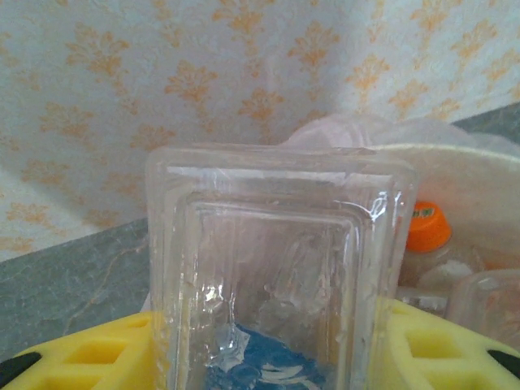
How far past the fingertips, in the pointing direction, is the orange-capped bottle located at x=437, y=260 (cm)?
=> Roughly 9.4 centimeters.
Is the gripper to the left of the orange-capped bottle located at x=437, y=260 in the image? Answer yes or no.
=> Yes.
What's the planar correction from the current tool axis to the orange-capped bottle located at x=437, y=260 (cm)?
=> 11.1 centimeters to the right and 5.1 centimeters down.
